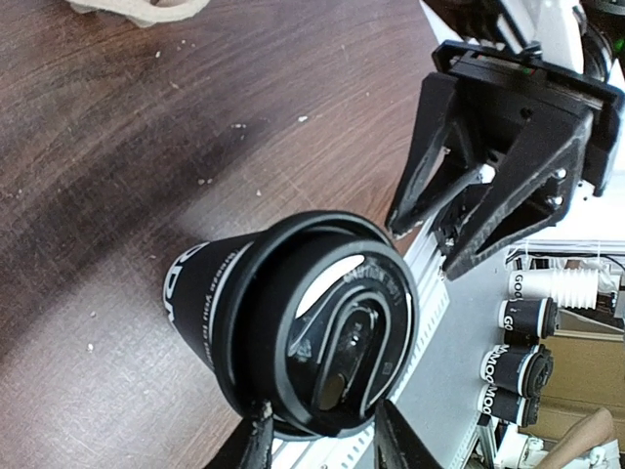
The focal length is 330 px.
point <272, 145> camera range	9.2 inches
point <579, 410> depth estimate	69.2 inches
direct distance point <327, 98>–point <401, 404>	13.7 inches
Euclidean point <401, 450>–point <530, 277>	29.1 inches
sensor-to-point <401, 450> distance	2.5 inches
